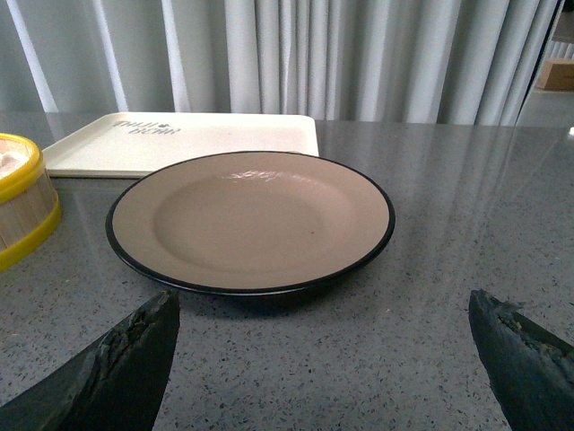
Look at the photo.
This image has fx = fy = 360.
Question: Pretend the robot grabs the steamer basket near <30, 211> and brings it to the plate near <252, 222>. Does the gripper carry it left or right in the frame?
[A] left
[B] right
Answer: B

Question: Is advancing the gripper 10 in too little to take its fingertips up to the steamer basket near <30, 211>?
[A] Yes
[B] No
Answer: B

